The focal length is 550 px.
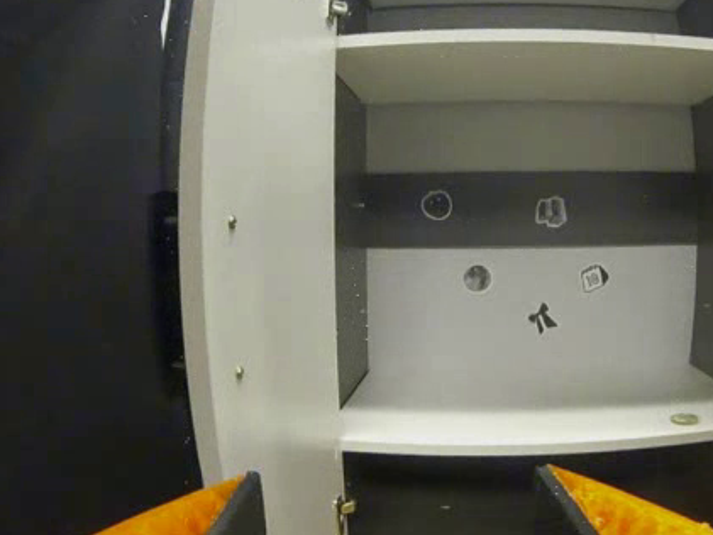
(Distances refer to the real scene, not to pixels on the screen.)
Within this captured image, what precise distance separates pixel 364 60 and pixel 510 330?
459mm

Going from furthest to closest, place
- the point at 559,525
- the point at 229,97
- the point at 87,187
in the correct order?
the point at 87,187, the point at 229,97, the point at 559,525

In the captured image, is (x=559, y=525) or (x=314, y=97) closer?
(x=559, y=525)

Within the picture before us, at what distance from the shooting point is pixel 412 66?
1.823 ft

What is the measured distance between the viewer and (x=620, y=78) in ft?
1.833

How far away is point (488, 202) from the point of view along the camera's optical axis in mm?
728

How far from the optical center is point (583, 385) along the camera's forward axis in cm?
66.5

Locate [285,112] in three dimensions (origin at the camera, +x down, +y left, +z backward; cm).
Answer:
(-12.4, 5.2, -37.5)

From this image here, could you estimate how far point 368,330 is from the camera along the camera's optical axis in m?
0.786

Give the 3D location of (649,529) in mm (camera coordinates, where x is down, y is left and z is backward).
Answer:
(70, -65, -99)

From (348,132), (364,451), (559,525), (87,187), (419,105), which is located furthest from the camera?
(87,187)

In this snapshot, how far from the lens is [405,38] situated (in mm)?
482

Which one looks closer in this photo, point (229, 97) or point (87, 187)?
point (229, 97)

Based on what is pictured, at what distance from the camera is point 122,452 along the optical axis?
101.2 centimetres

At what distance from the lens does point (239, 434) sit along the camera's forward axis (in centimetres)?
30.5

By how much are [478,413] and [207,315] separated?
0.411 meters

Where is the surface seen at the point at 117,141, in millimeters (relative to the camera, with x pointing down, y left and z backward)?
(-279, 485, -1004)

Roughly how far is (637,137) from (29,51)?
1.007 m

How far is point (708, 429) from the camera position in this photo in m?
0.449

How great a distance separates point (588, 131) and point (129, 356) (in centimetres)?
96.6

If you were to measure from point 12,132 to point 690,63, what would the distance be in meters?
0.995

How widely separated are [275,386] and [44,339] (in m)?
0.714
